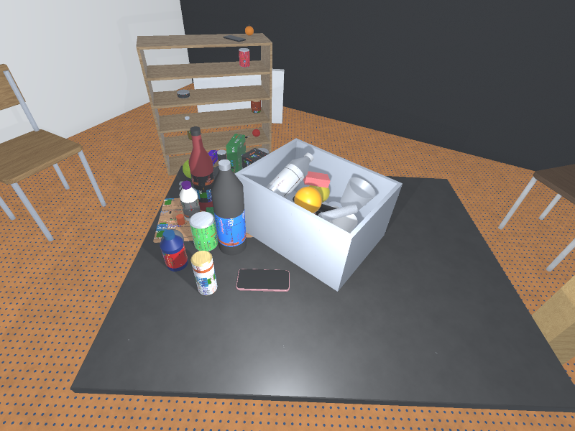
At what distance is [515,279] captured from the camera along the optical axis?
1.850 m

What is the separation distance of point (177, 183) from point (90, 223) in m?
1.175

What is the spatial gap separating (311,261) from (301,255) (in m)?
0.036

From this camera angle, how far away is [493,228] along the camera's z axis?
2176 mm

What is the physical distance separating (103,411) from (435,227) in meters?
1.477

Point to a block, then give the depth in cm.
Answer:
(317, 179), 98.9 cm

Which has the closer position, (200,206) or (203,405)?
(200,206)

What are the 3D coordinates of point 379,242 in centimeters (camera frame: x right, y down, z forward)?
(31.0, 9.0, 104.9)

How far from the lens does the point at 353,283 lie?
0.920m

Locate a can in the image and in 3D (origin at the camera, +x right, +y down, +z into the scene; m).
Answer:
(203, 231), at (-0.247, 0.048, 0.921)

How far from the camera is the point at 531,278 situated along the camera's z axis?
1864mm

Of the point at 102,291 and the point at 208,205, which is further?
the point at 102,291

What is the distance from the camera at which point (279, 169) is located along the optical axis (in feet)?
3.584

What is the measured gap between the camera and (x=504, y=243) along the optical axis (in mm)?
2076

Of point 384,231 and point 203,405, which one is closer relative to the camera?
point 384,231

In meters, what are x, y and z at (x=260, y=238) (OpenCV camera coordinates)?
(-0.088, 0.076, 1.019)

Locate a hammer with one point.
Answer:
[336, 212]

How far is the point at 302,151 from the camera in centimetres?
110.3

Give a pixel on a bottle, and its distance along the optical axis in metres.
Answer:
[201,169], 1.008 metres

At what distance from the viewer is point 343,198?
96.2 centimetres

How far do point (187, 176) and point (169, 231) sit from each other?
0.430 m
